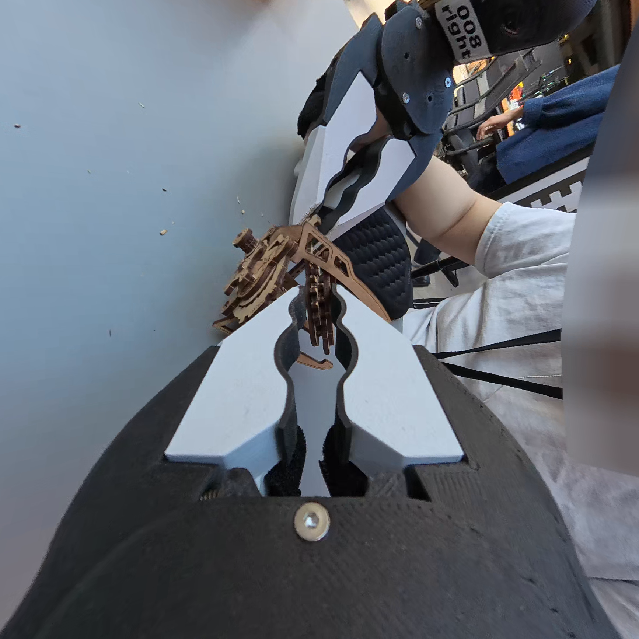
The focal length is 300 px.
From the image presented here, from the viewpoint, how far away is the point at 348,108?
6.89 inches

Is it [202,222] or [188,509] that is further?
[202,222]

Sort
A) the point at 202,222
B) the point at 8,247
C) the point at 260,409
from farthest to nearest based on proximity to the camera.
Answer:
the point at 202,222 → the point at 8,247 → the point at 260,409

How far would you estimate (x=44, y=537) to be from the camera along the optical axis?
11.4cm

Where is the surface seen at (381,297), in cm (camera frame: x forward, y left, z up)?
(30.0, -6.4, 2.3)

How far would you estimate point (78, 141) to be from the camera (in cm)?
14.8

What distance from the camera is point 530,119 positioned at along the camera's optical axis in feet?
4.43

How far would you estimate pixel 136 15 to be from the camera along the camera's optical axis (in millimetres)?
184

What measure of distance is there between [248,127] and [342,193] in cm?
10.4

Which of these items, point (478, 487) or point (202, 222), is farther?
point (202, 222)

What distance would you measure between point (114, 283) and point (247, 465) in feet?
0.41

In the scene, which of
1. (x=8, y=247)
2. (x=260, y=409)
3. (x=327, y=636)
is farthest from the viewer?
(x=8, y=247)

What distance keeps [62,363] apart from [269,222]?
0.16m

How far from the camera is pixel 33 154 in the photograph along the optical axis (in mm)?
133

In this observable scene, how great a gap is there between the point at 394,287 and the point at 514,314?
171 millimetres

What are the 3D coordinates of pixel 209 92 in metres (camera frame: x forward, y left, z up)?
(0.215, 0.079, 0.167)

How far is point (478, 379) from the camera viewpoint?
0.34 meters

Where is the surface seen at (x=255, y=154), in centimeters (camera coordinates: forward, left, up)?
(23.6, 5.0, 13.3)

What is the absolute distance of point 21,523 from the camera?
0.362ft

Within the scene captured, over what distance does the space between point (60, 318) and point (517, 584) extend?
170 millimetres

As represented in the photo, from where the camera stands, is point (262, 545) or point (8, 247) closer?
point (262, 545)

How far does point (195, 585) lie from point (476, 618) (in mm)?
40

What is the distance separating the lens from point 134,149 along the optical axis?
16.7cm
